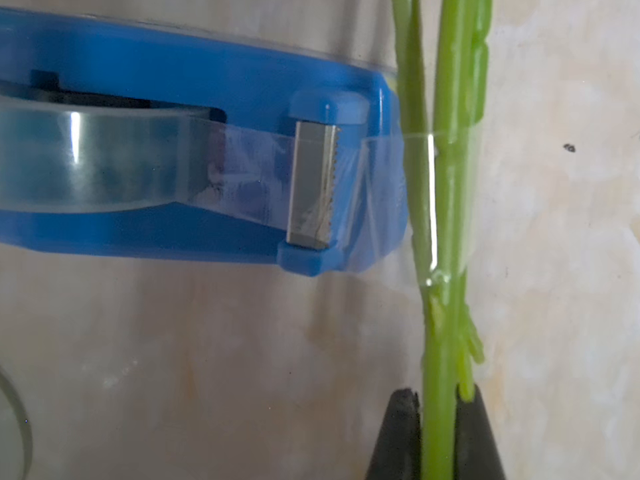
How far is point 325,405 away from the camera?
16.3cm

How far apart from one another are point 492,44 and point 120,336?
0.546ft

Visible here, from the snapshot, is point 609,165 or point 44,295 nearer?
point 609,165

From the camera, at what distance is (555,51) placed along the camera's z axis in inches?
4.08

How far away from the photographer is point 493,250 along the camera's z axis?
0.125 metres

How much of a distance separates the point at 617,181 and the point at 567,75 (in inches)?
1.19

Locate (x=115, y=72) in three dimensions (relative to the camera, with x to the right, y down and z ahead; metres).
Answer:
(-0.046, -0.038, 0.113)

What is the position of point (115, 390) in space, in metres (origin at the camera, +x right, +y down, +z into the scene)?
(-0.073, 0.051, 0.203)

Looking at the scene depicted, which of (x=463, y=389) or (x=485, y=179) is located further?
(x=485, y=179)

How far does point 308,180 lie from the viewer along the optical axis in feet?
0.320

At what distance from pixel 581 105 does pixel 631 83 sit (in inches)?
0.53

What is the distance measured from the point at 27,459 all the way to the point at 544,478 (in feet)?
0.672

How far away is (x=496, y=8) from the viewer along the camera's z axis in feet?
0.353

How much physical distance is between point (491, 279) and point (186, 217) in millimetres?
84

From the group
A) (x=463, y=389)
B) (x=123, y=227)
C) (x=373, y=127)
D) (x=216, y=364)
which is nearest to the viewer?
(x=463, y=389)

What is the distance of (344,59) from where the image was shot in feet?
0.429

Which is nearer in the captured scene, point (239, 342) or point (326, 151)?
point (326, 151)

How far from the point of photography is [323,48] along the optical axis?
13.3 centimetres

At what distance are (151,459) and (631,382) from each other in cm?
17.5

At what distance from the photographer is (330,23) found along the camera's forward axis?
0.130 metres

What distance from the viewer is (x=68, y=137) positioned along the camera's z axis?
10.3 centimetres

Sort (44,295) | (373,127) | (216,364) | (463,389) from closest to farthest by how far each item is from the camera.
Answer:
(463,389) → (373,127) → (216,364) → (44,295)

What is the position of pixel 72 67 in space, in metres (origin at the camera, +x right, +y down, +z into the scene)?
(-0.055, -0.038, 0.114)
